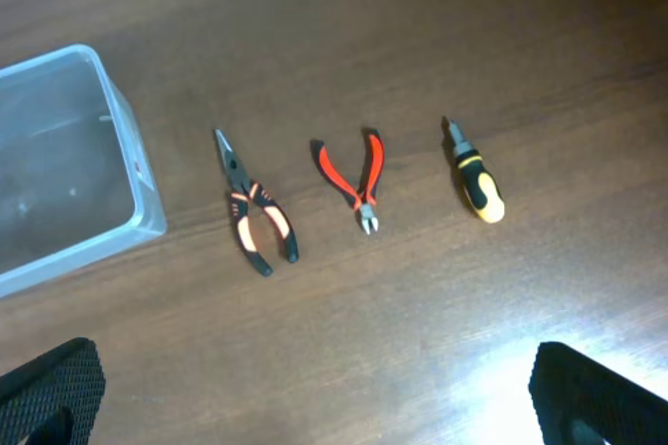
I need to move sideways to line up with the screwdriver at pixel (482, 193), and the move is 16.5 centimetres right.
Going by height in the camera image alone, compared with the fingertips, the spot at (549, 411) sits lower.
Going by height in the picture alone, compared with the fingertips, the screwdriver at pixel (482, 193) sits higher.
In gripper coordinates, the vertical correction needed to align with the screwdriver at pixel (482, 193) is 10.9 centimetres down.
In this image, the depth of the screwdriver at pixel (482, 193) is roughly 44.8 centimetres.
